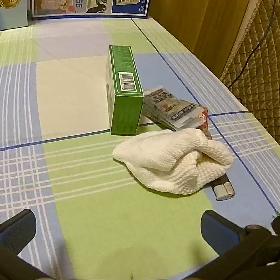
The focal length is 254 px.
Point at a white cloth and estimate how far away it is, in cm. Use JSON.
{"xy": [172, 162], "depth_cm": 22.3}
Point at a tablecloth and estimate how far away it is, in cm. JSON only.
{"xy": [71, 98], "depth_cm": 32.4}
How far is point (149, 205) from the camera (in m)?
0.236
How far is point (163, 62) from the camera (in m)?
0.421
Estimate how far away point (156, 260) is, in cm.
19.9
